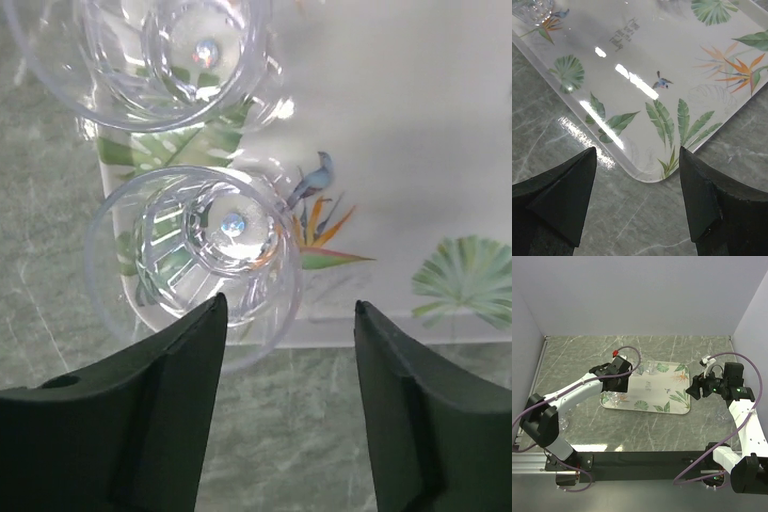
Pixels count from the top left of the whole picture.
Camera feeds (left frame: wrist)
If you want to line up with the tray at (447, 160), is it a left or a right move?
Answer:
right
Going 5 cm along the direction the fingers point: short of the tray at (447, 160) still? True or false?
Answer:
true
